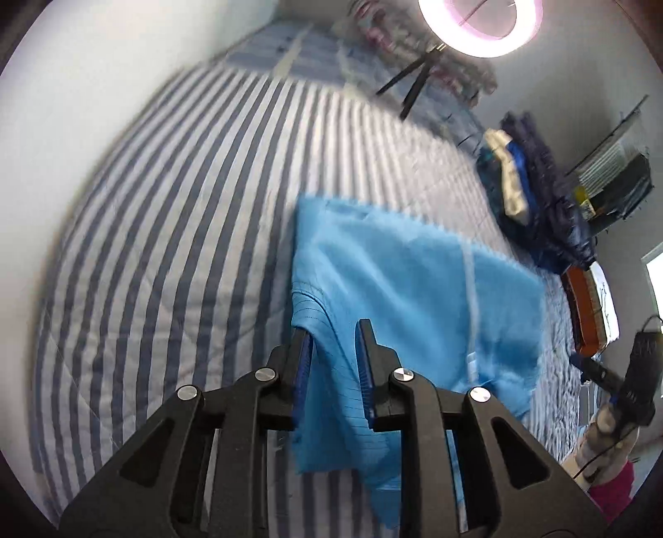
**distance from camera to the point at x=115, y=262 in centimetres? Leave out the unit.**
15.5

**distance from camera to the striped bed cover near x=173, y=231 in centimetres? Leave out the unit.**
18.9

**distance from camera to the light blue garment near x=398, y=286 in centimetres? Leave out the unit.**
21.9

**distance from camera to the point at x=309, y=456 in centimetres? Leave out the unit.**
14.0

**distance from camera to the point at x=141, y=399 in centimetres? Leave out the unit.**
12.5

